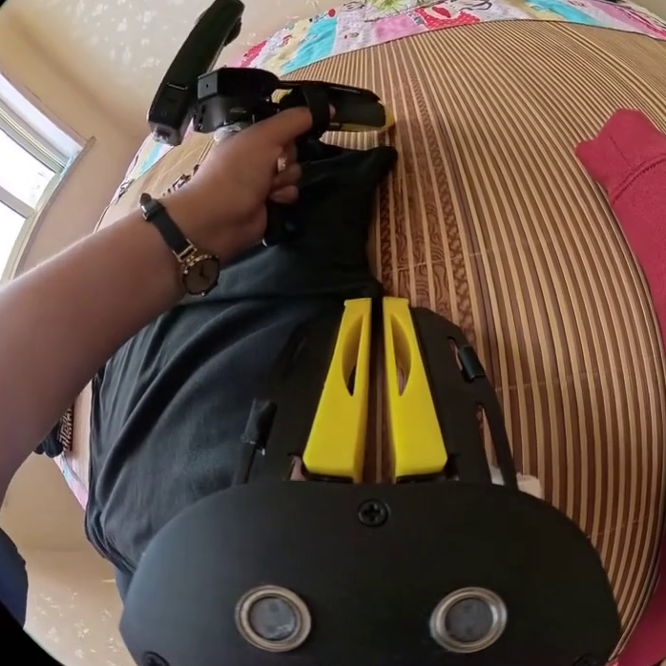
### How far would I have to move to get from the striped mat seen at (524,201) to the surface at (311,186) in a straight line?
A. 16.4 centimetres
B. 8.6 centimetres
A

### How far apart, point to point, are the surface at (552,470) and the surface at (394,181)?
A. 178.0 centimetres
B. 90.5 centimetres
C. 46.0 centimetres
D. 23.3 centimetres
D

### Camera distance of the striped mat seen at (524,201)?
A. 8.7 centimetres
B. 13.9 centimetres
B

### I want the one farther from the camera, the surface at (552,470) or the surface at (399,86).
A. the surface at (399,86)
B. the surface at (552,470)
A

